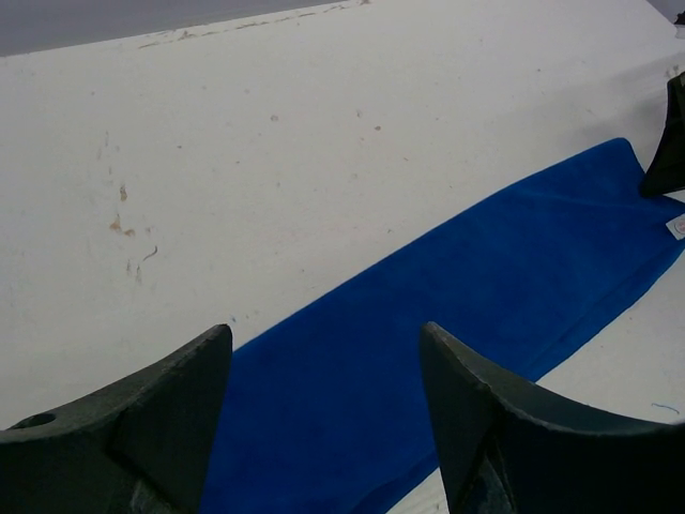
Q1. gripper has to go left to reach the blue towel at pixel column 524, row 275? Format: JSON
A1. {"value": false}

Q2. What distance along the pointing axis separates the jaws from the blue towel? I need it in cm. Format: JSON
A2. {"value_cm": 15.9}

